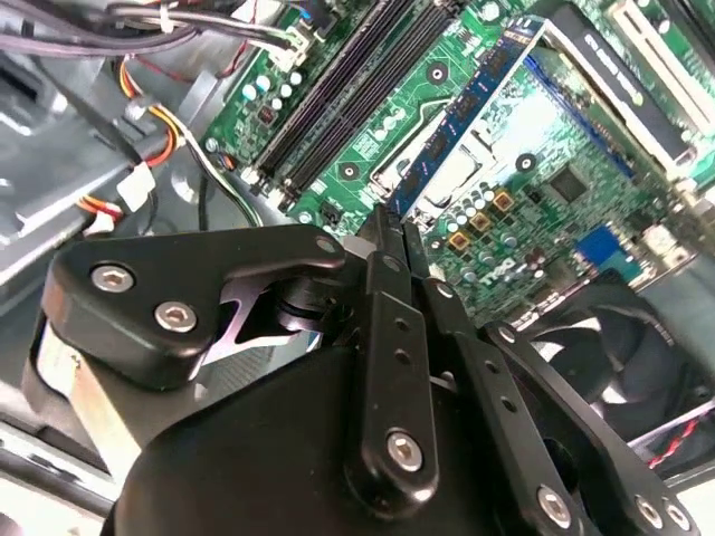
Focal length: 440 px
The surface at x=622, y=329 is at a depth of 21.4 centimeters.
The distance of the surface at x=127, y=123 from the surface at x=263, y=187 is about 9.5 centimeters.
Of the surface at x=705, y=331 and the surface at x=127, y=123, the one farther from the camera is the surface at x=127, y=123.
The distance between the lens and the surface at x=263, y=187 is 26.8 centimeters.
Of the surface at x=498, y=83 and the surface at x=318, y=389, the more remote from the camera is the surface at x=498, y=83.
The scene depth at the surface at x=217, y=160 is 27.3 centimeters.
